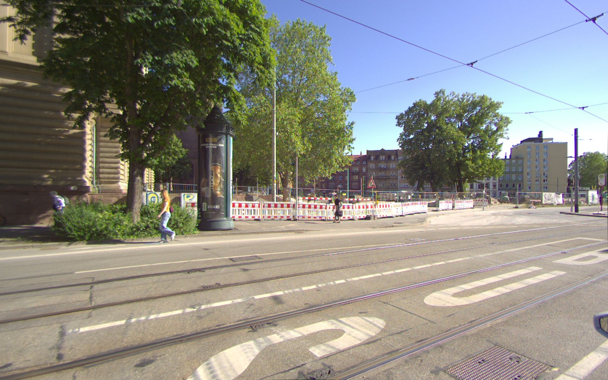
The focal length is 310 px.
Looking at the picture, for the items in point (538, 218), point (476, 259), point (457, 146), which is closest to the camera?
point (476, 259)

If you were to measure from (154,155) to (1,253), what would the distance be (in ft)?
17.3

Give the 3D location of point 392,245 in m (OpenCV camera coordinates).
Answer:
(2.49, 1.49, 9.03)

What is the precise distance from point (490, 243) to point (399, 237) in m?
2.67

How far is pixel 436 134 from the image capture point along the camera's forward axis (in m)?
54.3

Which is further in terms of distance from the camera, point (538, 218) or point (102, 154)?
point (102, 154)

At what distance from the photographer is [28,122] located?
557 inches

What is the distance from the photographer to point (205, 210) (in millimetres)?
13171

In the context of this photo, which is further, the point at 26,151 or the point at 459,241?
the point at 26,151

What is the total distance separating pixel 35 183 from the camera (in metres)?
14.1

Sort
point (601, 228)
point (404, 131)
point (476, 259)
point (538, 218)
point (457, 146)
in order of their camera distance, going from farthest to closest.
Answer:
1. point (404, 131)
2. point (457, 146)
3. point (538, 218)
4. point (601, 228)
5. point (476, 259)

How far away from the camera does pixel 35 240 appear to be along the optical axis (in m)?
9.49

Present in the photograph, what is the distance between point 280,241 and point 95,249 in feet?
16.7

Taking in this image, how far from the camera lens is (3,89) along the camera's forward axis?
13622mm

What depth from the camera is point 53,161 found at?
1455cm

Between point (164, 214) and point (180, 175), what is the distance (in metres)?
68.8

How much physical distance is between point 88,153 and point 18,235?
1401 cm

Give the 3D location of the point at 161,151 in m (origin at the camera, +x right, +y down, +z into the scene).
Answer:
(-5.57, -1.50, 12.05)

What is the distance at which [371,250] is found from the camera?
8.17 meters

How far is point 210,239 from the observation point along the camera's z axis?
10.5 meters

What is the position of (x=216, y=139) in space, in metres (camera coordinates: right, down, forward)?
(-3.82, -2.16, 13.24)

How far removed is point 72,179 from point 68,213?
20.2 ft
